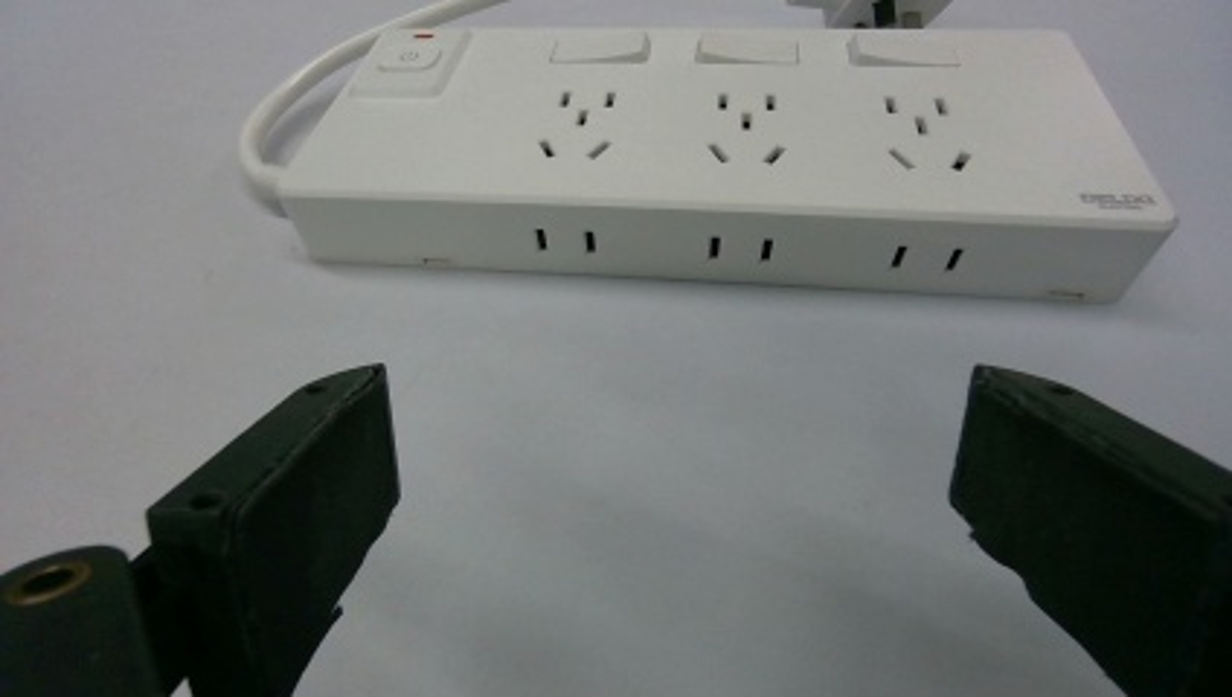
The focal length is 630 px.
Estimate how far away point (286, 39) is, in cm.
26.3
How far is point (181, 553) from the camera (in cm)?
5.6
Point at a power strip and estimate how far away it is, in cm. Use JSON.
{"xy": [878, 161], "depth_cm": 15.2}
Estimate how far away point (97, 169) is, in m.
0.215
